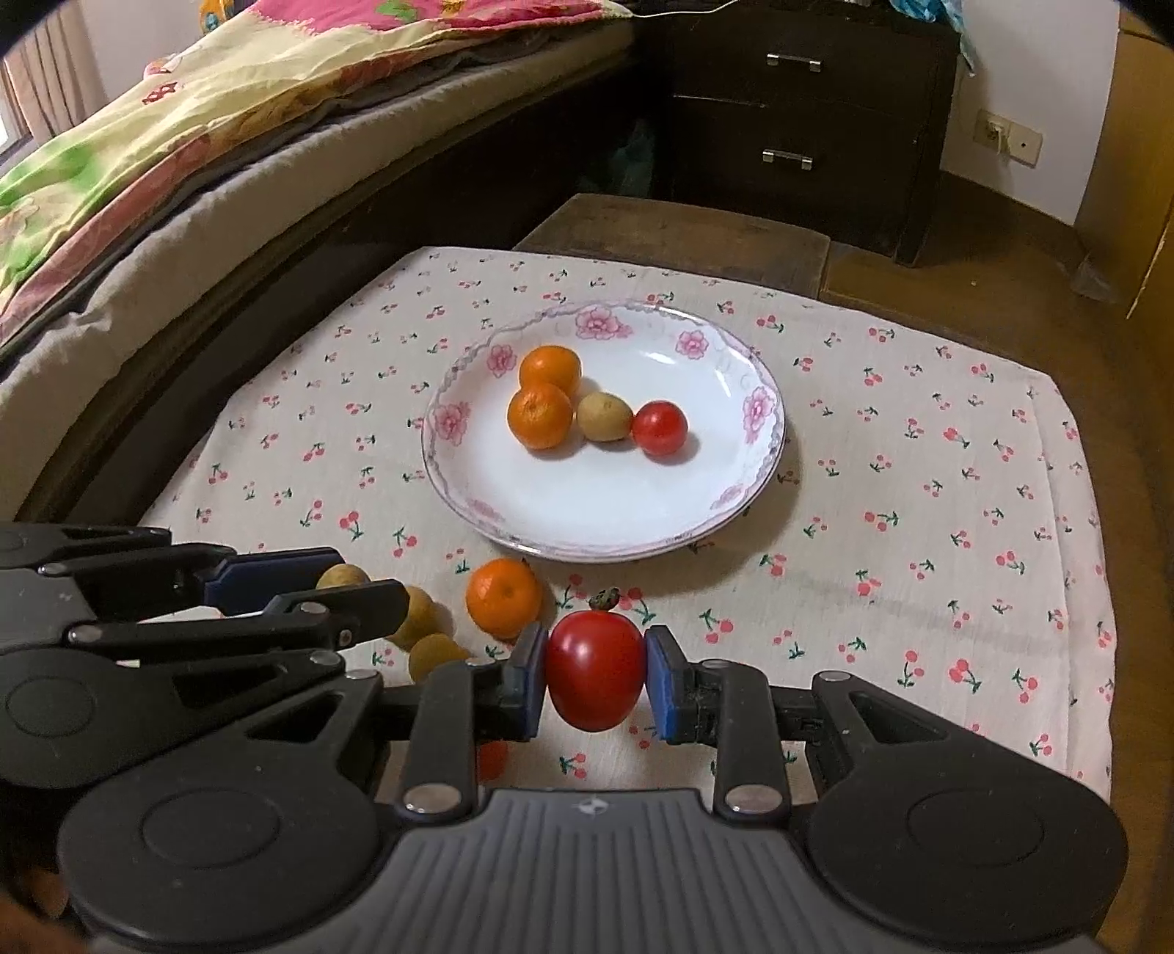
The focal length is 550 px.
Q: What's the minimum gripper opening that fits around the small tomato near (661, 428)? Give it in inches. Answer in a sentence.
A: Measured across, the small tomato near (661, 428) comes to 1.1 inches.
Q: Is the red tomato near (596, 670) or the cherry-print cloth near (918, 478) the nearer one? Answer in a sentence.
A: Of the red tomato near (596, 670) and the cherry-print cloth near (918, 478), the one in front from the camera's view is the red tomato.
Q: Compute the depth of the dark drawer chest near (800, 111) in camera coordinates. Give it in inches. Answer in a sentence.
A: The range from the camera to the dark drawer chest near (800, 111) is 28.1 inches.
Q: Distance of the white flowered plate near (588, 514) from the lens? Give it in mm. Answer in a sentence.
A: Looking through the camera, the white flowered plate near (588, 514) is about 268 millimetres away.
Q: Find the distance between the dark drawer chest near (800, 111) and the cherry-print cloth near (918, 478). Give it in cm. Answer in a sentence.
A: The vector from the dark drawer chest near (800, 111) to the cherry-print cloth near (918, 478) has a length of 83.1 centimetres.
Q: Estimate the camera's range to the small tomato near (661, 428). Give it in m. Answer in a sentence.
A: The z-distance from the camera to the small tomato near (661, 428) is 0.269 metres.
